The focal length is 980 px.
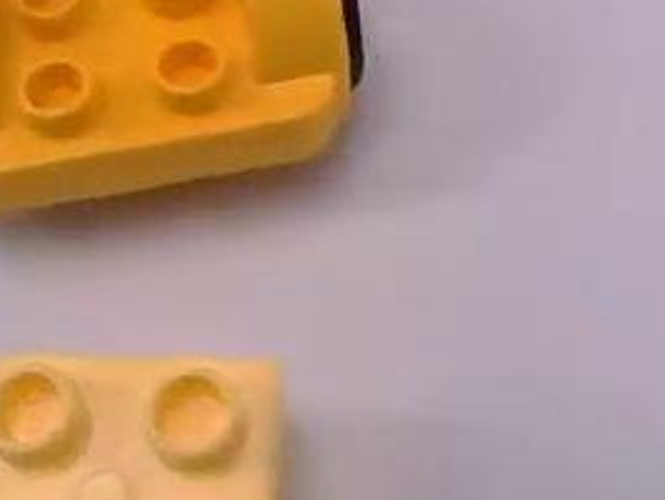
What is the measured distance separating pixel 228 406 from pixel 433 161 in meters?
0.055

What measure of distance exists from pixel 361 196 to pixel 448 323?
0.022 m

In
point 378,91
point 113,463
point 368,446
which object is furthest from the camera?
point 378,91

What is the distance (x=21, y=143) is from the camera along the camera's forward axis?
0.115 meters

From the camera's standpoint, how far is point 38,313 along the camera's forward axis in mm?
129

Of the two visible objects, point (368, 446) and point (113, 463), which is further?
point (368, 446)

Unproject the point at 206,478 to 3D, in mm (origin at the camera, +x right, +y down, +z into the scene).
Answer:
(-12, 22, 96)

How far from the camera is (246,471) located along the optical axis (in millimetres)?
96

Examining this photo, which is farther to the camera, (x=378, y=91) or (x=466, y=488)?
(x=378, y=91)

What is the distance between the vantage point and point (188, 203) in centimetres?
13.6

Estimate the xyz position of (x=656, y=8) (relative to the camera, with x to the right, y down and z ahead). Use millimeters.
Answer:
(50, -38, 152)

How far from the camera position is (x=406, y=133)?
141 millimetres

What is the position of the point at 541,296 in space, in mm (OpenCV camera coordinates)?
(27, 6, 129)

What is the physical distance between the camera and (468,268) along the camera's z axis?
131 millimetres

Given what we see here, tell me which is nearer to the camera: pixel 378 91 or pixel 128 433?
pixel 128 433

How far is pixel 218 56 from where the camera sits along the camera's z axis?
0.380ft

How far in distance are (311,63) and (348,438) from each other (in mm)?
46

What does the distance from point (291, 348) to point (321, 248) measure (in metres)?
0.015

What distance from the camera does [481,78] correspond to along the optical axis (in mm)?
146

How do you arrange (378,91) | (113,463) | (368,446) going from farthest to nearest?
(378,91) → (368,446) → (113,463)

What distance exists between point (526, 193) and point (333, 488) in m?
0.048

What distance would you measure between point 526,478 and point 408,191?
0.042m

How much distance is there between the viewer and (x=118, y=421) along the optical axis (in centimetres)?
9.9
